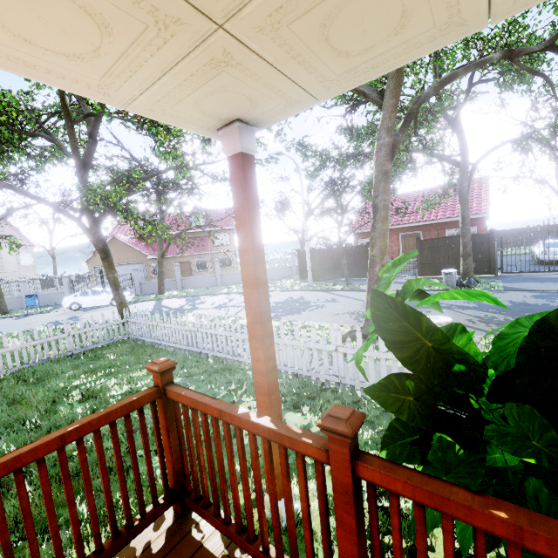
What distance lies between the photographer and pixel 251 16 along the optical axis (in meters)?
1.26

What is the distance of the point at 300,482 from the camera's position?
124cm

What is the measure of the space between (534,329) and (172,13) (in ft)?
6.28

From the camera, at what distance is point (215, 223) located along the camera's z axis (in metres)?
36.3

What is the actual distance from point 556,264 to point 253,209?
73.1 ft

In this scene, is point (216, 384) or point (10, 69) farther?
point (216, 384)

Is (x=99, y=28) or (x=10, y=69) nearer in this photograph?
(x=99, y=28)

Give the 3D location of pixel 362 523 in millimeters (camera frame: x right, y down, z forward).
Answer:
(332, 976, 1113)

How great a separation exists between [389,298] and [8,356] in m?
10.0

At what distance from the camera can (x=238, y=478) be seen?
319 centimetres

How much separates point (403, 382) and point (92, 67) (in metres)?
2.27

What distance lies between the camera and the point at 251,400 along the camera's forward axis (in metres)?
4.88

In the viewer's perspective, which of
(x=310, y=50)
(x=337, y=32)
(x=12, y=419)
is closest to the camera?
(x=337, y=32)

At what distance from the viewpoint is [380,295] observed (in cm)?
134

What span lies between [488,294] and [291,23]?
2022mm

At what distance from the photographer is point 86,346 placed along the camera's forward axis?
884 centimetres

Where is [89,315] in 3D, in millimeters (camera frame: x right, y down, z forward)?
(-11969, 2284, 17609)

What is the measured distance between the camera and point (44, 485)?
1367 mm

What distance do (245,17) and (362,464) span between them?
194 centimetres

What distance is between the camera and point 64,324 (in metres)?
8.40

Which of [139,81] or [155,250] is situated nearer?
[139,81]

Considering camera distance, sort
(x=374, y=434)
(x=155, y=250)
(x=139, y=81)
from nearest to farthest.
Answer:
1. (x=139, y=81)
2. (x=374, y=434)
3. (x=155, y=250)

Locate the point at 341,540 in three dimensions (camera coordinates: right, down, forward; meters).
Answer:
(0.25, 1.05, 1.12)
